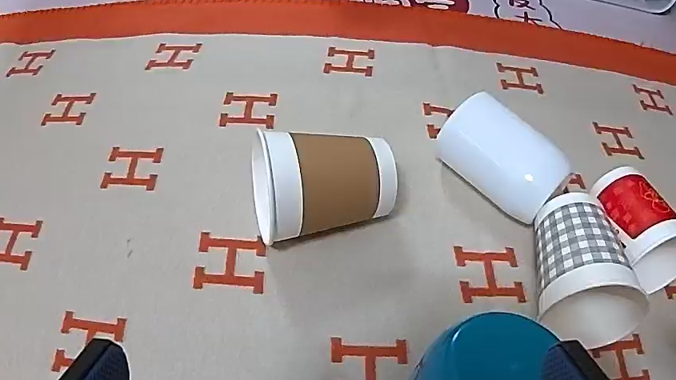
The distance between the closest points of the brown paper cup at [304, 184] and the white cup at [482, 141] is 50 millimeters.
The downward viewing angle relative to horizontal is 50°.
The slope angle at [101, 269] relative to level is 0°.
